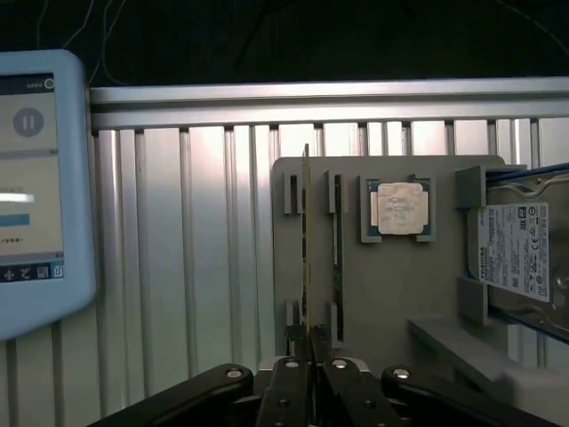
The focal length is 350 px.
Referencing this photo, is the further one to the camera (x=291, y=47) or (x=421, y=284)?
(x=291, y=47)

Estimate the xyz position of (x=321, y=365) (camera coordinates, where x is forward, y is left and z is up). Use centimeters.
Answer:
(11.0, -1.2, -4.7)

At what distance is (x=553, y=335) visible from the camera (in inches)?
8.49

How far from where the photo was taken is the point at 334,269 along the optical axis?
299mm

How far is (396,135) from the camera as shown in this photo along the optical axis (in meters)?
0.314

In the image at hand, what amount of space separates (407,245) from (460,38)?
3.898 feet

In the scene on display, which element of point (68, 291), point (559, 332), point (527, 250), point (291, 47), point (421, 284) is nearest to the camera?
point (559, 332)

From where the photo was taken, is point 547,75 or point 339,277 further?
point 547,75

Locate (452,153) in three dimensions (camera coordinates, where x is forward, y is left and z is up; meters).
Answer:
(0.317, -0.154, 0.059)

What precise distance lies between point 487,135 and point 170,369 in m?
0.355

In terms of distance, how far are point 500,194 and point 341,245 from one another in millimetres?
122

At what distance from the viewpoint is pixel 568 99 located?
0.320 metres

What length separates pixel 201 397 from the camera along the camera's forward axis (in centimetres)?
8.8

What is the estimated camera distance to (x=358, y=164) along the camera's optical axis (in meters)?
0.306

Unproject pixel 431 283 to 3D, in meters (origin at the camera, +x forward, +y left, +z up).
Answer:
(0.306, -0.130, -0.057)

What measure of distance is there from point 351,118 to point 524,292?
0.622 ft

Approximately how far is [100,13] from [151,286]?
4.078 feet

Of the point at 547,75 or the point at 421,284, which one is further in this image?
the point at 547,75

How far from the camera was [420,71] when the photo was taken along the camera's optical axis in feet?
3.817

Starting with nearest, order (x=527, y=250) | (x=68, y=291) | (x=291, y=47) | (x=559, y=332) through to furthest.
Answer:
(x=559, y=332) < (x=527, y=250) < (x=68, y=291) < (x=291, y=47)

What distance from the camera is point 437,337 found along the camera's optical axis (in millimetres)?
259

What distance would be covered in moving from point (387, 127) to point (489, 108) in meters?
0.097

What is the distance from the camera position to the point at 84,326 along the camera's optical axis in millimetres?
307
